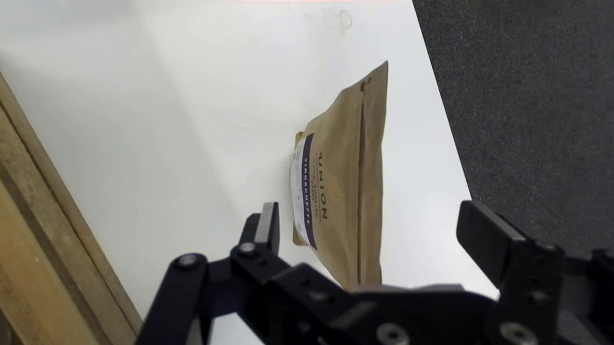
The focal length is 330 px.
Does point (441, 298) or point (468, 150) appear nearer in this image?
point (441, 298)

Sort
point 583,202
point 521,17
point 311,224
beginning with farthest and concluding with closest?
point 583,202 > point 521,17 > point 311,224

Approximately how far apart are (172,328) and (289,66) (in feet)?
1.025

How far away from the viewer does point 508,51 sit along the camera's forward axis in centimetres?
147.5

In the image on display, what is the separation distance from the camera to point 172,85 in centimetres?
31.1

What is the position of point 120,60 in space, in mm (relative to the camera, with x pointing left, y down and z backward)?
(164, -101, -296)

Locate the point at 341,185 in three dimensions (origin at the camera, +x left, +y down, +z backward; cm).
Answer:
(-2.4, 0.8, -20.0)

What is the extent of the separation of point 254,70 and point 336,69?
0.094 m

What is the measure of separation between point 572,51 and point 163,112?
2.039 m

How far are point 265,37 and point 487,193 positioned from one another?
4.564 feet

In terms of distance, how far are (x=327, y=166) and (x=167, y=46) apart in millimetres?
205

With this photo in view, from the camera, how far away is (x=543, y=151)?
1.542 m

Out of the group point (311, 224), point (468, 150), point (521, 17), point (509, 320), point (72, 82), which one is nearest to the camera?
point (509, 320)

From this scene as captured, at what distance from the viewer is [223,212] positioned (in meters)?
0.326

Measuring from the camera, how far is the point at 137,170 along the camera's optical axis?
0.983 ft

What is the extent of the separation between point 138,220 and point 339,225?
196 millimetres

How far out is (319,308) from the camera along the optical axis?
8.0 centimetres

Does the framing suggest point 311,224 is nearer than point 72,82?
Yes

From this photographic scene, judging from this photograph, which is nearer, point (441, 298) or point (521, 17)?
point (441, 298)

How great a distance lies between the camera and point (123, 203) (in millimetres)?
295

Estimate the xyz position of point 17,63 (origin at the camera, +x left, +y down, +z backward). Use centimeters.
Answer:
(23.4, -8.9, -27.0)

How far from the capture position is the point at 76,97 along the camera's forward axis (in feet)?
0.932

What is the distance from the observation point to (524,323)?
2.85 inches
